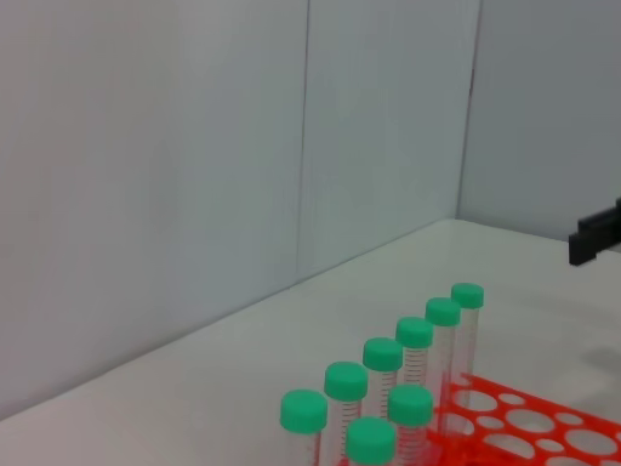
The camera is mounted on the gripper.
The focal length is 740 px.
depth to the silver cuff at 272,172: Not in the image
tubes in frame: Y
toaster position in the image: Toaster not visible
